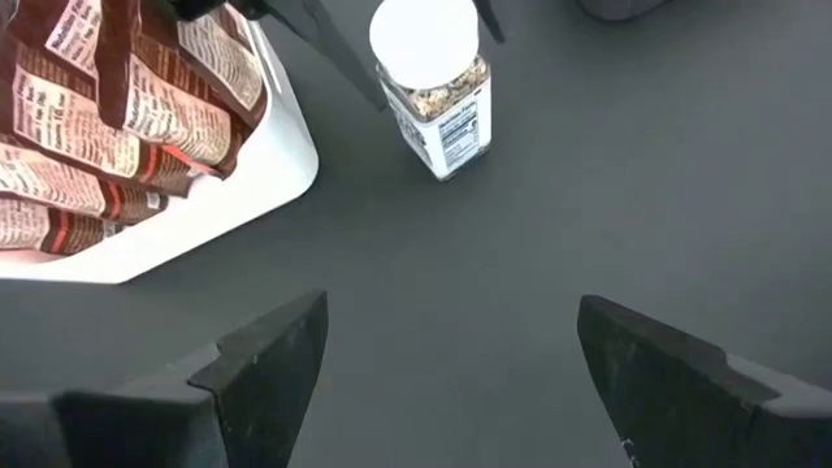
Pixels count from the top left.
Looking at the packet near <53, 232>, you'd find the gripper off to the right in this shot.
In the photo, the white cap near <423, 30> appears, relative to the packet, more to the right.
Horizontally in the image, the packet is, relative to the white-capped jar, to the left.
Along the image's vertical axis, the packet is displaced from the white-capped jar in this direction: down.
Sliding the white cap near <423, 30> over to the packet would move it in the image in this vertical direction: down.
